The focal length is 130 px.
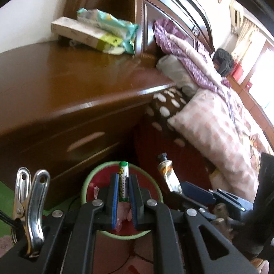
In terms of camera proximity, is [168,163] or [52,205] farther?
[52,205]

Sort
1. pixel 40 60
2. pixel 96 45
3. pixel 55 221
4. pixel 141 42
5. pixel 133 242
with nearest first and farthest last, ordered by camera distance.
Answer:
1. pixel 55 221
2. pixel 40 60
3. pixel 96 45
4. pixel 141 42
5. pixel 133 242

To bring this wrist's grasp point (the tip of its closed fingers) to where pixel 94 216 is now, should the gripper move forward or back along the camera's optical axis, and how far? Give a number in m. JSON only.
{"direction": "back", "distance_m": 0.064}

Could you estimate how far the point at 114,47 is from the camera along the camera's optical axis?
10.47 inches

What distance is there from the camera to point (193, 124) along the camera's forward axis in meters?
0.29

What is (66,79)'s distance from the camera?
141 mm

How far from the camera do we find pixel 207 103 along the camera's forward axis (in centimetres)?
31.6

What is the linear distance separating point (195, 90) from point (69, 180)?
1.674 feet

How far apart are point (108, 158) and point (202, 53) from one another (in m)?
1.12

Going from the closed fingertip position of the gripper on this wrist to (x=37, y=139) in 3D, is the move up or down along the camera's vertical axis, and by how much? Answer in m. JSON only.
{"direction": "up", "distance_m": 0.040}

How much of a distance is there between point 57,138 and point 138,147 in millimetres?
318

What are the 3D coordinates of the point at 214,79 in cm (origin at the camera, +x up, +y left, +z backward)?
(22.3, -30.8, -40.0)

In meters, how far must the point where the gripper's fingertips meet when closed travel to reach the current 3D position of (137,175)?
0.32

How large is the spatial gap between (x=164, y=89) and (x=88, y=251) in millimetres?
275

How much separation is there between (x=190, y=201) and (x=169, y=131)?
25.7cm

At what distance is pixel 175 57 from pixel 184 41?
0.14 meters

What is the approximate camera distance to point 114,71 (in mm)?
208

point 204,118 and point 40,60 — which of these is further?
point 204,118

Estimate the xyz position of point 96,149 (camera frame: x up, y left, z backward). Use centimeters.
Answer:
(-3.2, 10.5, -32.4)

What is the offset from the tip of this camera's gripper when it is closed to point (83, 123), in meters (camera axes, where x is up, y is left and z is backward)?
(0.064, 0.070, -0.066)

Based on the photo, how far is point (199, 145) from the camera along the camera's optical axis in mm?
289

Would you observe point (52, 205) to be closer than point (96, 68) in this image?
No

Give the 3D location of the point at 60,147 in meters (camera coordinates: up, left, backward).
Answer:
(-0.016, 0.129, -0.190)

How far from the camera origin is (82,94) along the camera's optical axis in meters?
0.13

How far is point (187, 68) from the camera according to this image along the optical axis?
40.1 centimetres

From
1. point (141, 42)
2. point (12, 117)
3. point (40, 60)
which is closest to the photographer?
point (12, 117)

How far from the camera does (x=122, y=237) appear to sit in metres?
0.26
